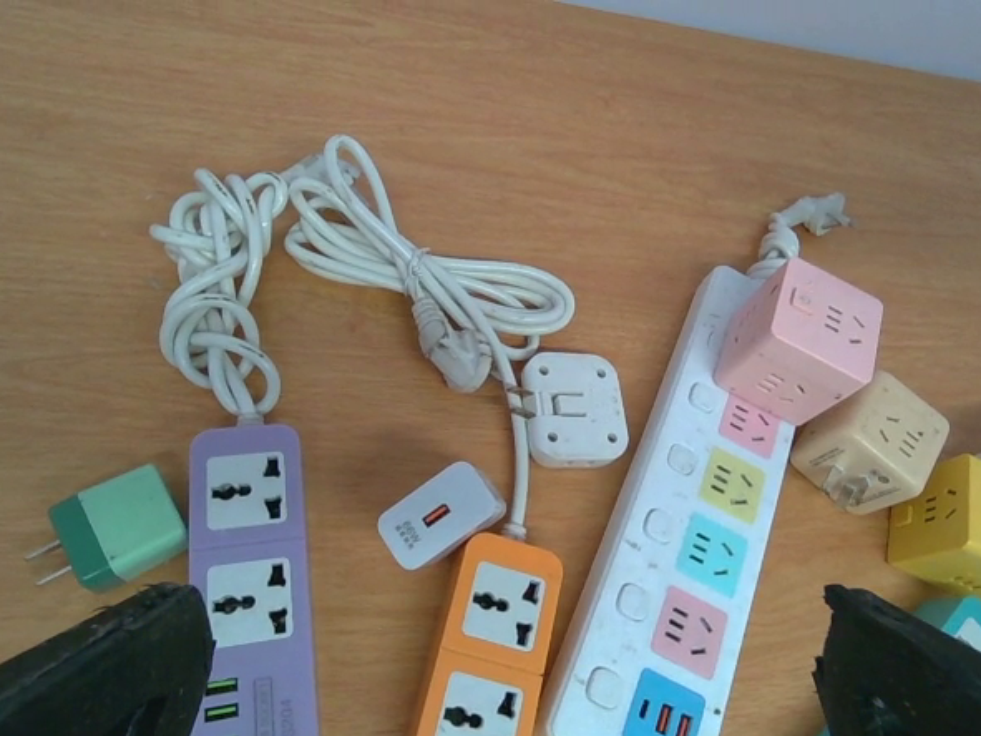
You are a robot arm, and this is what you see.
fingers to the white square adapter at pixel x=457, y=505 how far
0.191 m.
Distance of the green charger from the lens?
0.278 m.
